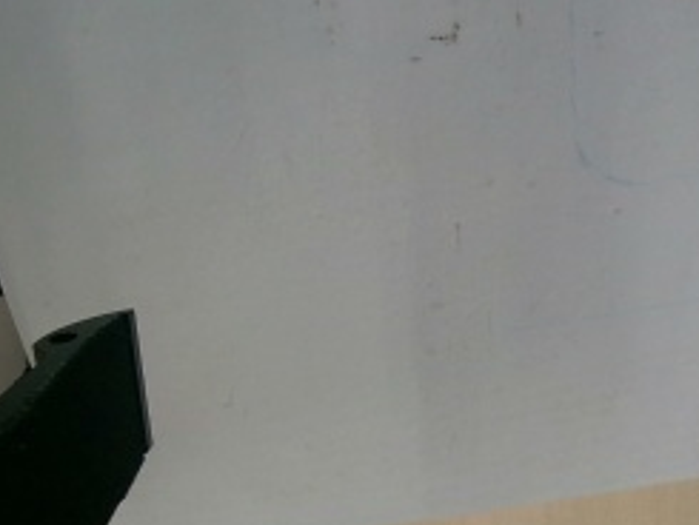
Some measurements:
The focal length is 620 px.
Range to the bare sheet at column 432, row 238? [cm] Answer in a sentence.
The bare sheet at column 432, row 238 lies at roughly 32.3 centimeters from the camera.
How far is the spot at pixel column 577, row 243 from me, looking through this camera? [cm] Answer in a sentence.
From where the picture was taken, the spot at pixel column 577, row 243 is about 32.8 centimeters away.
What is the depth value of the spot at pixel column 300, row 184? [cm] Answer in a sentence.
Looking through the camera, the spot at pixel column 300, row 184 is about 31.1 centimeters away.
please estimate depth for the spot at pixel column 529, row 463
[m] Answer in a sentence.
From where the picture was taken, the spot at pixel column 529, row 463 is about 0.370 meters away.
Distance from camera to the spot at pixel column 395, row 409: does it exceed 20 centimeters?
Yes.
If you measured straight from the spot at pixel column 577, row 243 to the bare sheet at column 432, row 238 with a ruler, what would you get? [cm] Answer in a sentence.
Measured point to point, the spot at pixel column 577, row 243 and the bare sheet at column 432, row 238 are 7.9 centimeters apart.
